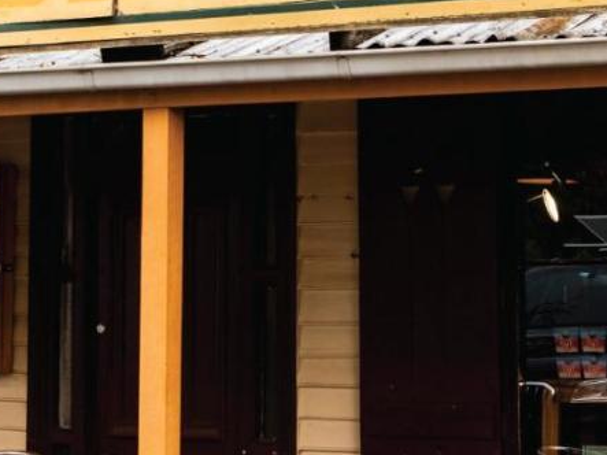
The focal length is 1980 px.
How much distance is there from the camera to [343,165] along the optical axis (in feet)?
28.7

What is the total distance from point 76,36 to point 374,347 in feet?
6.80

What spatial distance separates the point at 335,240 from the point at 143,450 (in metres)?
1.97

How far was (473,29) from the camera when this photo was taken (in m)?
7.34

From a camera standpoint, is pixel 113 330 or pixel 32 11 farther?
pixel 113 330

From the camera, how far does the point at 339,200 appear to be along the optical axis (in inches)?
344

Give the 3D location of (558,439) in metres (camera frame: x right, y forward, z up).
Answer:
(1.06, 8.31, -0.88)

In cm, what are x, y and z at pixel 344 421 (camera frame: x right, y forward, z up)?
(18, 864, -84)

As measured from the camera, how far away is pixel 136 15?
23.5 ft

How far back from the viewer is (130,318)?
30.5 feet

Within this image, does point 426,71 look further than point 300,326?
No

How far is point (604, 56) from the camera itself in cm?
610

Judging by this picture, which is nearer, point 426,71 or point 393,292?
point 426,71

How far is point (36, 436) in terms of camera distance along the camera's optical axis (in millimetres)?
9368

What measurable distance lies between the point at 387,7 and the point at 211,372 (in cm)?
278

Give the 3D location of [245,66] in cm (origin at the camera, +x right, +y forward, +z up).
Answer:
(-19, 667, 54)

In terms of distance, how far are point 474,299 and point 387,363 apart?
0.48 meters

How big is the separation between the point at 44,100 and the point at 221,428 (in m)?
2.25

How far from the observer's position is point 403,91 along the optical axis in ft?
21.6

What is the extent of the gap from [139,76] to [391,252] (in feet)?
6.38

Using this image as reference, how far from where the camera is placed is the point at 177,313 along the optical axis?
23.3 ft
